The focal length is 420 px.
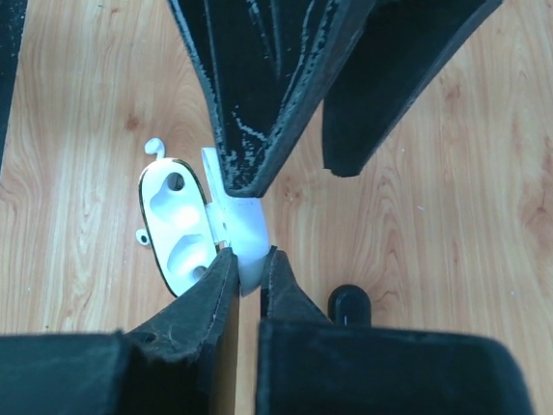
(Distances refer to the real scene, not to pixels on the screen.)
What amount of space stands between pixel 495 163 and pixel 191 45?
0.439 metres

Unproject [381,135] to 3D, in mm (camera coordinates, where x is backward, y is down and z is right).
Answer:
(-141, -24, 35)

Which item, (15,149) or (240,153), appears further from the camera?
(15,149)

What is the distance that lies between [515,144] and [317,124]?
228mm

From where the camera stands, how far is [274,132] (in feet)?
0.344

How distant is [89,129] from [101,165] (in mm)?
39

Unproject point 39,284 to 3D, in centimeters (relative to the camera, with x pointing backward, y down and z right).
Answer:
(-35.4, 6.7, -20.8)

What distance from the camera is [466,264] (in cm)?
42.5

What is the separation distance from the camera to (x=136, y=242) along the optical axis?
0.377 meters

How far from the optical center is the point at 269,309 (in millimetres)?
90

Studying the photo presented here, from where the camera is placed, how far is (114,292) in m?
0.363

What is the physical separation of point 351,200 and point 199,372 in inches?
14.84

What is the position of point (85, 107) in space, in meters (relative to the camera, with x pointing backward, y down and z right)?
(-0.401, -0.098, -0.188)

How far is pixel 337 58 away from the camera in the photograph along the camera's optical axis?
3.74 inches

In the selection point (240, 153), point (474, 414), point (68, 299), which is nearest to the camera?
point (474, 414)

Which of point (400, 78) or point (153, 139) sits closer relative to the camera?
point (400, 78)

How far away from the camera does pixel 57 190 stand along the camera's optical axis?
37.7 centimetres

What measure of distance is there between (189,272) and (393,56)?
0.321 feet

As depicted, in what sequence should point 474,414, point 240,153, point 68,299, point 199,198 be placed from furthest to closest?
1. point 68,299
2. point 199,198
3. point 240,153
4. point 474,414

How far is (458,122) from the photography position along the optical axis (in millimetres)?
466

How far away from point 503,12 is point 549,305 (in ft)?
1.154

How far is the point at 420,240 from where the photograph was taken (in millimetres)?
423

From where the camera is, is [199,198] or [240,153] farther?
[199,198]
